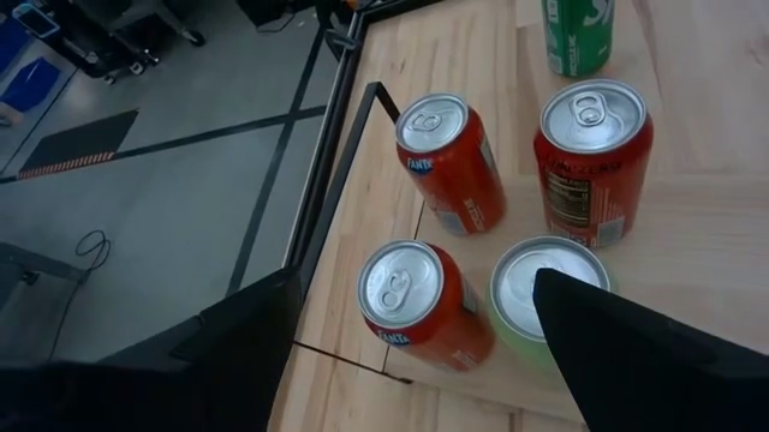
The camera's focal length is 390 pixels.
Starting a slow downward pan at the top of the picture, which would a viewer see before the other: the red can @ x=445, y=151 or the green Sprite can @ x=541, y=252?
The red can.
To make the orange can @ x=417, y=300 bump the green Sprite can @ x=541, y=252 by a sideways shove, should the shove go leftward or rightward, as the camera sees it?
Rightward.
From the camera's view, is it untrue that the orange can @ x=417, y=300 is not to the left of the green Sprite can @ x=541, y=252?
Yes.
